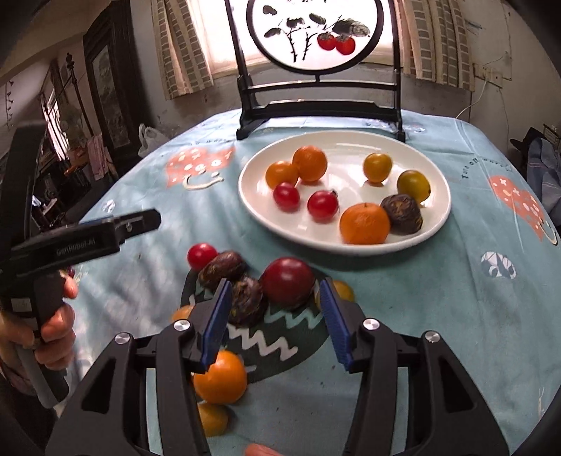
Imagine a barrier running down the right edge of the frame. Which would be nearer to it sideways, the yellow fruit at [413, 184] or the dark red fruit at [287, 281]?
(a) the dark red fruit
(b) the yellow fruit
(b)
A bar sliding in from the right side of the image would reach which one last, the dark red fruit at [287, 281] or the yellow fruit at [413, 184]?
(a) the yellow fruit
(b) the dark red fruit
(b)
